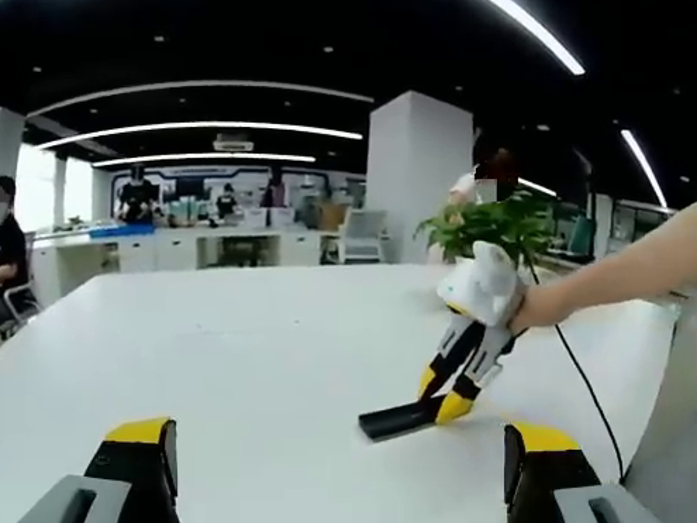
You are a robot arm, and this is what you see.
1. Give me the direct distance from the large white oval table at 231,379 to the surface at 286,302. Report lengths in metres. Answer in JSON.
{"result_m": 0.36}
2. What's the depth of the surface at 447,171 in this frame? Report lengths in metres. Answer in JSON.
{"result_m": 3.04}
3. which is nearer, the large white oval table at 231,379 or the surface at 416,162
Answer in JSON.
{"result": "large white oval table at 231,379"}
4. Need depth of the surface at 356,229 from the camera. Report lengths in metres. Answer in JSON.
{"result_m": 2.77}
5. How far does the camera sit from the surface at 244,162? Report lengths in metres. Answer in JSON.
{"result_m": 4.65}
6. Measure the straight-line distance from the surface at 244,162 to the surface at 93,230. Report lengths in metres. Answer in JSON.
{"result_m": 2.94}
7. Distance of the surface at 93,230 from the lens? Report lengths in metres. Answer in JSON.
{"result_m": 2.14}
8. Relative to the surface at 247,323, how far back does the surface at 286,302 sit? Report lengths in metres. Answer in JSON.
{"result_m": 0.15}
